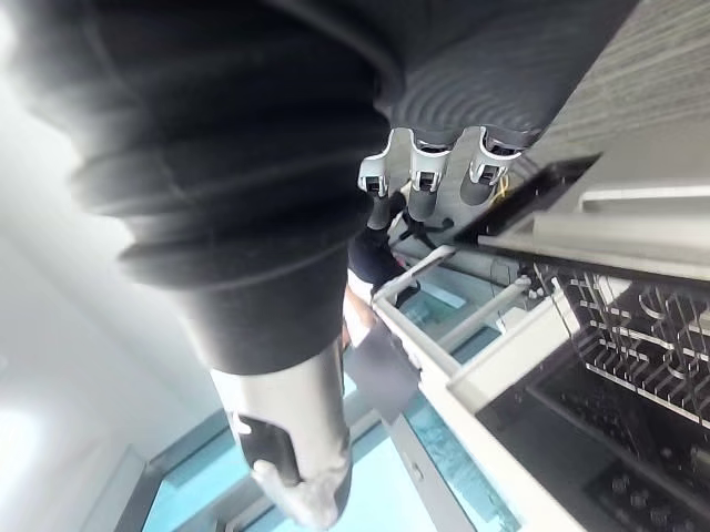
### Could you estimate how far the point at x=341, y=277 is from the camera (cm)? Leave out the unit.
7.9

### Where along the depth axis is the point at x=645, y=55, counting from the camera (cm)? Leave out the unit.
59.3

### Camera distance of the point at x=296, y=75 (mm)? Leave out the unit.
58

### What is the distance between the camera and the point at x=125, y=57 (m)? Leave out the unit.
0.045

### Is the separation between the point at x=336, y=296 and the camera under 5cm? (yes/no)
no

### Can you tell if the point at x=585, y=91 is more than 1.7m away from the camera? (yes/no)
no

